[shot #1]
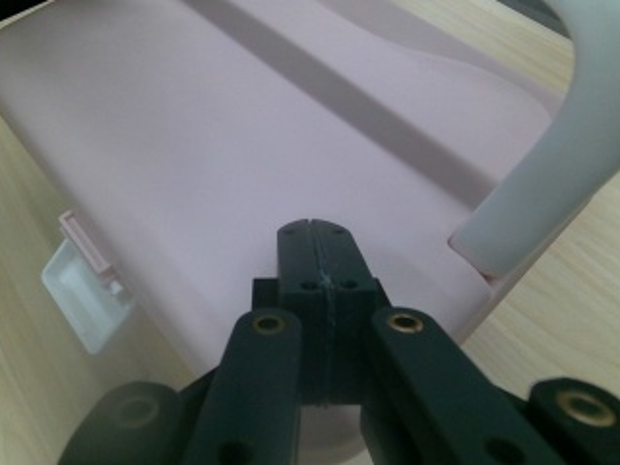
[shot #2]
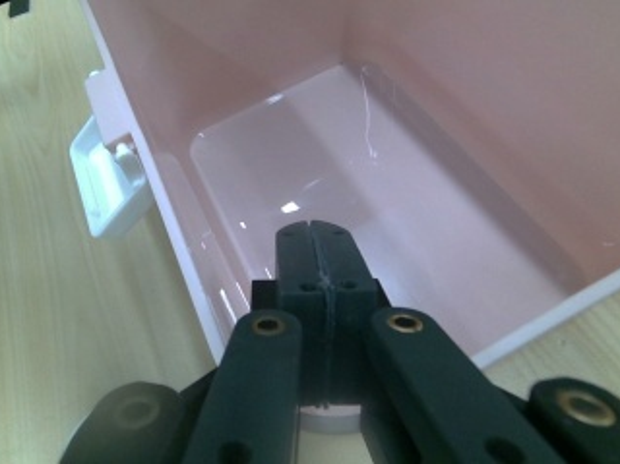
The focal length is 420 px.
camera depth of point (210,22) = 22.9 cm
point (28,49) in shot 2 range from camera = 35.8 cm
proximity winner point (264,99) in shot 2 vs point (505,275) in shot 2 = point (505,275) in shot 2
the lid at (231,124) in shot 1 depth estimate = 14.3 cm
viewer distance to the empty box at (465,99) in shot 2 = 24.7 cm
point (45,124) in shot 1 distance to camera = 13.9 cm
